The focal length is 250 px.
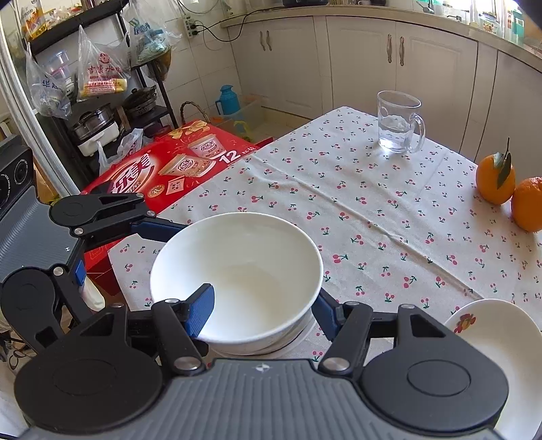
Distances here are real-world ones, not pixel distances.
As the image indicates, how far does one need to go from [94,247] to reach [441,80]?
3.946ft

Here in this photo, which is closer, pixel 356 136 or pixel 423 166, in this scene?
pixel 423 166

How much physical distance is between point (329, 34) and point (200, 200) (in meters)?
1.17

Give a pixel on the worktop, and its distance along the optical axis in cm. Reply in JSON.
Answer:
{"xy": [355, 203], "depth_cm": 32.9}

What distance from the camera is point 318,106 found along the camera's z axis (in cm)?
134.8

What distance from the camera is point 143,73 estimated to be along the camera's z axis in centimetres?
120.8

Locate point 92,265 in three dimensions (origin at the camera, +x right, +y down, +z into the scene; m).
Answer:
(-0.297, 0.058, 0.366)

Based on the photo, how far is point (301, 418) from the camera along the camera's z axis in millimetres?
37

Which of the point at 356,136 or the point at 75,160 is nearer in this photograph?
the point at 356,136

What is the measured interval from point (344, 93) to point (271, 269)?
131.2 cm

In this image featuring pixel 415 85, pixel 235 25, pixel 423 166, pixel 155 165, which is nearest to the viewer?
pixel 423 166

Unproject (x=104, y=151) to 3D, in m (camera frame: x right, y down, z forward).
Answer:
(-0.790, -0.406, 1.036)

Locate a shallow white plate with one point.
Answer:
(298, 342)

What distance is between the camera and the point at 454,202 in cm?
30.0

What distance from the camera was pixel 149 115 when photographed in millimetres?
1203

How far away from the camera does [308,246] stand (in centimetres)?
15.9

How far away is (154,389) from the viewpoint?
0.04 m

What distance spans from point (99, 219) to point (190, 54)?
1.70 metres

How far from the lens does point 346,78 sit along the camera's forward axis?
3.523 ft
